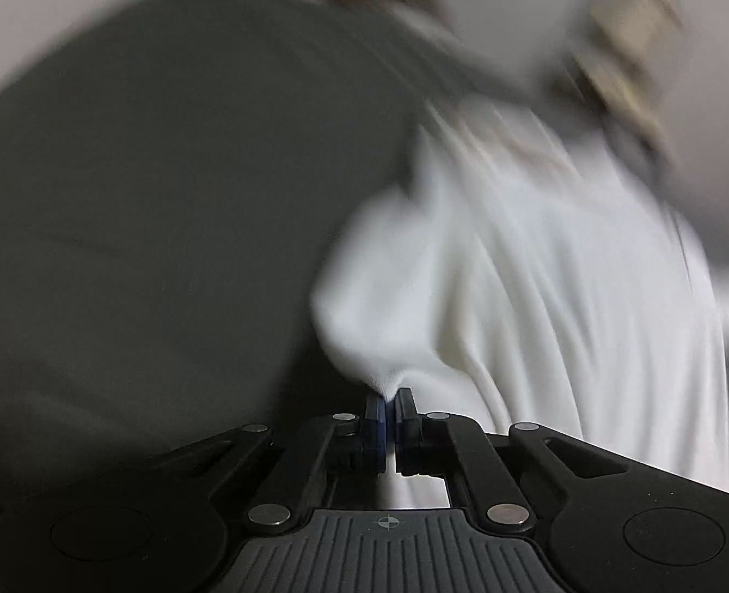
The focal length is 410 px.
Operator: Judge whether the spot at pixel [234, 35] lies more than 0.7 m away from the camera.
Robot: no
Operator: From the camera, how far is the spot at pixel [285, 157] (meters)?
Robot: around 0.330 m
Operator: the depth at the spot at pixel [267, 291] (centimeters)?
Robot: around 26.3 cm
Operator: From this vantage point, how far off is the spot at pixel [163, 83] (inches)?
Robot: around 13.2 in
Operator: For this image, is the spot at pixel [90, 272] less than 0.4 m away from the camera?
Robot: yes
